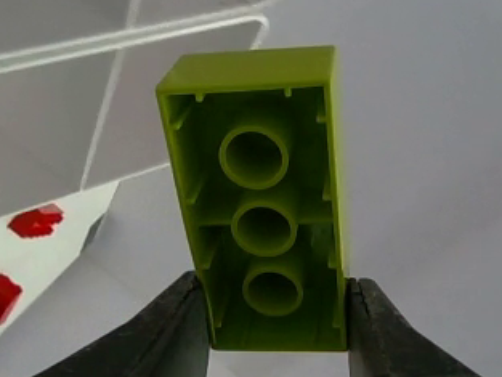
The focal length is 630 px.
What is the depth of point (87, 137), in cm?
21.6
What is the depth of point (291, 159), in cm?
12.7
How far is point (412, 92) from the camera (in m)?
0.562
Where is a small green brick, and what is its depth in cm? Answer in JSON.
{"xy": [244, 114], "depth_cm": 11.9}
